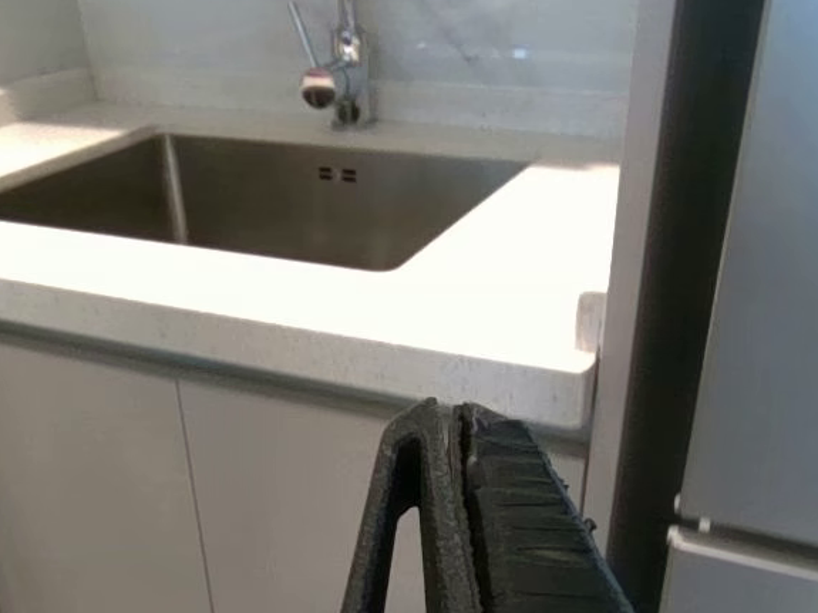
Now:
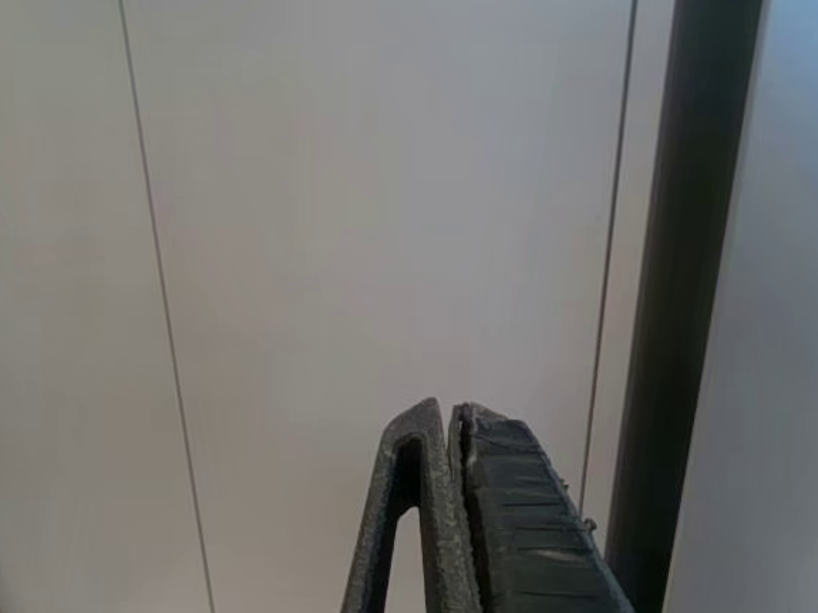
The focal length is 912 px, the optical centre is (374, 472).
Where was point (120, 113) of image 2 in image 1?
[166, 483]
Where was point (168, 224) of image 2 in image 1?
[205, 559]
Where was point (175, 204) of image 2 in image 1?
[211, 547]
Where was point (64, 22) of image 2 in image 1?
[122, 419]
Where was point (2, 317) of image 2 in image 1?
[64, 595]
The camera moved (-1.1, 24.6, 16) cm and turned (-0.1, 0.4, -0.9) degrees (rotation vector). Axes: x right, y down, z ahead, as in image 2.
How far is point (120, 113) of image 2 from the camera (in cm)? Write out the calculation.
Same point in image 1: (166, 483)
Lens distortion: small
Corrected for the turn = (166, 483) rotated by (0.1, -0.4, 0.9) degrees = (159, 478)
Shift in y = 478 − 113 = 365 px
Pixels from centre = 478 − 472 = 6 px
Depth = (focal length × move down − pixels from centre × move ahead) ÷ shift = (912 × 24.6 − 6 × 16) ÷ 365 = (22435.2 − 96) ÷ 365 = 22339.2 ÷ 365 = 61.2 cm
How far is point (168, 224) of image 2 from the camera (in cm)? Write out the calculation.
Same point in image 1: (205, 559)
Lens distortion: small
Corrected for the turn = (205, 559) rotated by (0.1, -0.4, 0.9) degrees = (197, 555)
Shift in y = 555 − 224 = 331 px
Pixels from centre = 555 − 472 = 83 px
Depth = (focal length × move down − pixels from centre × move ahead) ÷ shift = (912 × 24.6 − 83 × 16) ÷ 331 = (22435.2 − 1328) ÷ 331 = 21107.2 ÷ 331 = 63.8 cm
